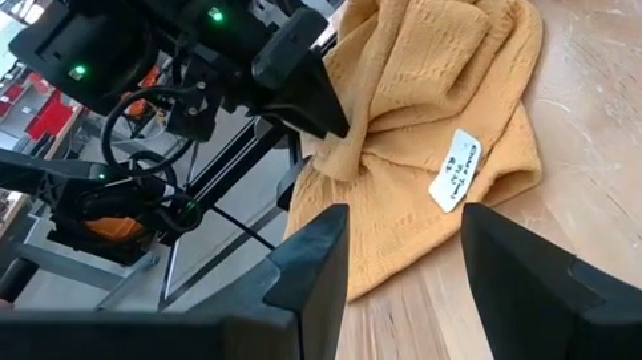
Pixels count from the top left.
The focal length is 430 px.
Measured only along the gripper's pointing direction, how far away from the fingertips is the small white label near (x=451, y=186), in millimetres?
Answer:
About 148 millimetres along the axis.
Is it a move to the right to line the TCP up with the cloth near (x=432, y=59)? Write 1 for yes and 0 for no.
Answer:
1
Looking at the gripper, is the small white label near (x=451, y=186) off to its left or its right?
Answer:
It's right for the small white label near (x=451, y=186).
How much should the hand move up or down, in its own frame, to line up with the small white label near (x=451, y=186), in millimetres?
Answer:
Move 59 millimetres down.
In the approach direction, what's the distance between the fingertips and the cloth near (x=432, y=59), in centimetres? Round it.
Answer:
22 centimetres or so.
